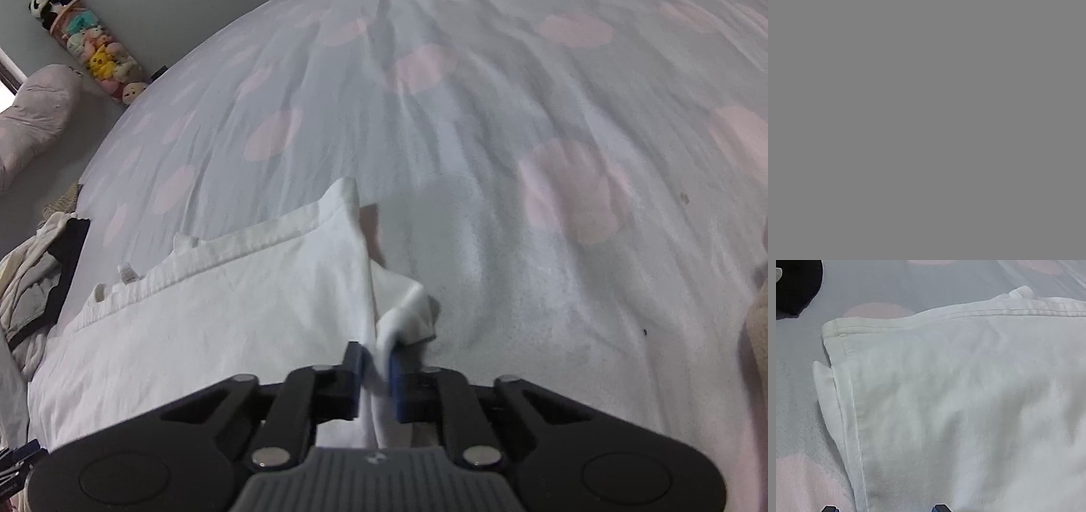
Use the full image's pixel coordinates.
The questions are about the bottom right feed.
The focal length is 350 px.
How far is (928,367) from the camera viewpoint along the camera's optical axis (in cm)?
21.2

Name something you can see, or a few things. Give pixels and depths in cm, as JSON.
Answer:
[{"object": "white garment", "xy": [1028, 410], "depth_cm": 20.4}]

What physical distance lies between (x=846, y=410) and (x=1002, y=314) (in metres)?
0.168

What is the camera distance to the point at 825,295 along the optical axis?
1.018 ft

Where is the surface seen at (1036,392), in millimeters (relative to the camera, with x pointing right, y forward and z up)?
(66, 213, -3)

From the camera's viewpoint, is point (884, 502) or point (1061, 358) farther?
point (1061, 358)

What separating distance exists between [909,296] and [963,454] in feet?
0.610

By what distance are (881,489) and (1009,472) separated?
6.7 cm

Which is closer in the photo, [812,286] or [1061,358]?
[1061,358]

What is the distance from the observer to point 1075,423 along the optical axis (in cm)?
20.5

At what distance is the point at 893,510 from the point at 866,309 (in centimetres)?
18.8

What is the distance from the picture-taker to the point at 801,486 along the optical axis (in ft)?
0.525

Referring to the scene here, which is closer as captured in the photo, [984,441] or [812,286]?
[984,441]

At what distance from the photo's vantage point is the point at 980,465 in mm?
176

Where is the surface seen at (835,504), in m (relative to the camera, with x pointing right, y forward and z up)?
(-0.044, 0.156, -0.055)

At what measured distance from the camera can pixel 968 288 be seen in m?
0.344

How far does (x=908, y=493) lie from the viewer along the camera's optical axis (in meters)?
0.160

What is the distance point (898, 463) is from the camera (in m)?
0.167
